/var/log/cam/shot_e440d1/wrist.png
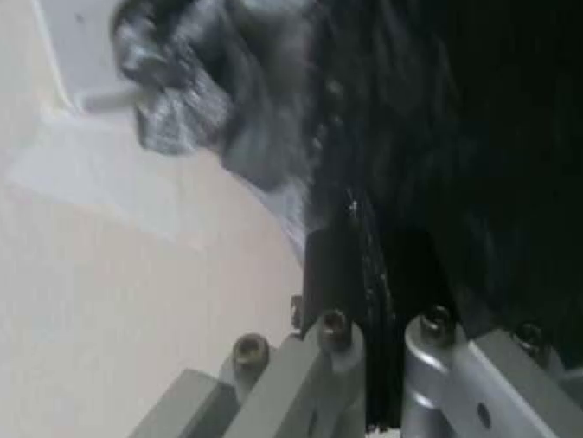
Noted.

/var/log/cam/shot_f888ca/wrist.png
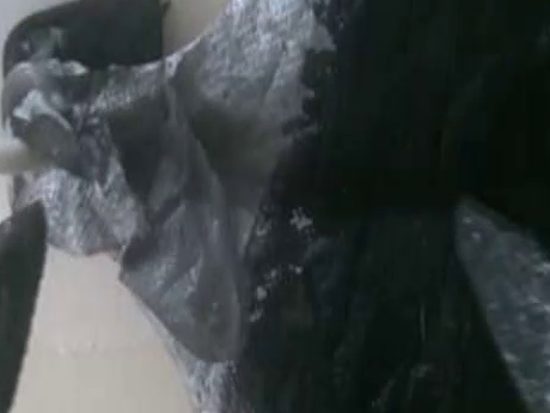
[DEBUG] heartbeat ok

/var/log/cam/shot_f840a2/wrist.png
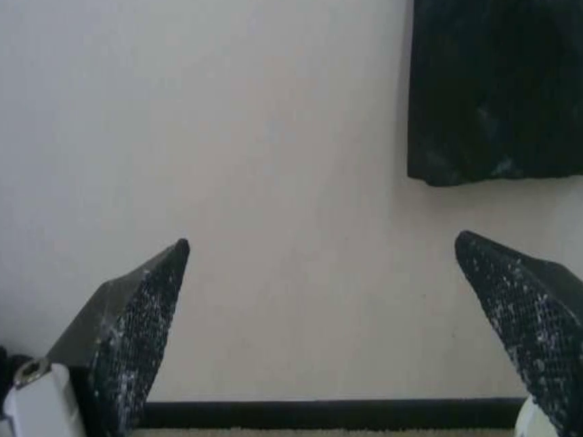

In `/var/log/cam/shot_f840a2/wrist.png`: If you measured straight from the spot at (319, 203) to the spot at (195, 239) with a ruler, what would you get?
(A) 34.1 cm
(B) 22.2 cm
(B)

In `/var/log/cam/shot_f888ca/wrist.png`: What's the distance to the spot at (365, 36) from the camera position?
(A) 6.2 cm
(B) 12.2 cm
(B)

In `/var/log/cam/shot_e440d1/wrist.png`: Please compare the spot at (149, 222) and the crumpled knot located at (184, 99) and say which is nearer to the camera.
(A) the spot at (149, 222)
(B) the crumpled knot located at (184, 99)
(B)

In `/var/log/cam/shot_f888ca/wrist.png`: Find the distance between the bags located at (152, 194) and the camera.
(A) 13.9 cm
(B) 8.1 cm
(A)

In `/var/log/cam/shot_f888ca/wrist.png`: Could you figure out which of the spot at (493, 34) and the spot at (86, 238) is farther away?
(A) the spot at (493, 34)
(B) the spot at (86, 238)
(B)

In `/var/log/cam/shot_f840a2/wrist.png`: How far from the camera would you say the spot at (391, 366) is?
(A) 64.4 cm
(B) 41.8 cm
(A)

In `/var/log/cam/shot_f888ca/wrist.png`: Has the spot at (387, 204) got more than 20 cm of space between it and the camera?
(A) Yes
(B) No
(B)

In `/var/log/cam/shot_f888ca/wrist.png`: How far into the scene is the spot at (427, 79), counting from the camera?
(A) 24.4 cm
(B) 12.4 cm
(B)

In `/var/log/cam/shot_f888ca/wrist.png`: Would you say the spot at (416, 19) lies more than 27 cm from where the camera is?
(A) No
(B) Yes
(A)

